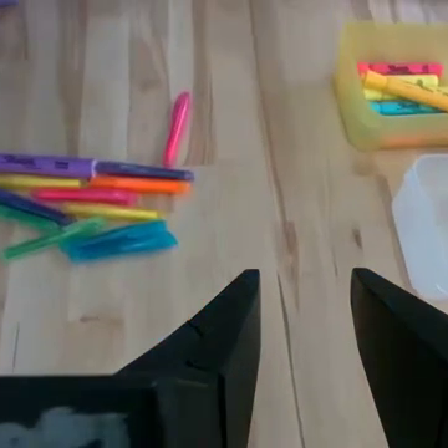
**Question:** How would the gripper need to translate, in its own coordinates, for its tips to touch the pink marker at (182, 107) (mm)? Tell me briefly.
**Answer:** 105 mm left, 19 mm up and 332 mm forward, gripper frame.

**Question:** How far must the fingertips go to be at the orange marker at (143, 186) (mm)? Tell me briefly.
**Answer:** It measures 296 mm.

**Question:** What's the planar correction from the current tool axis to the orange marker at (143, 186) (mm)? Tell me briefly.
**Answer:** Shift 131 mm left and 44 mm down.

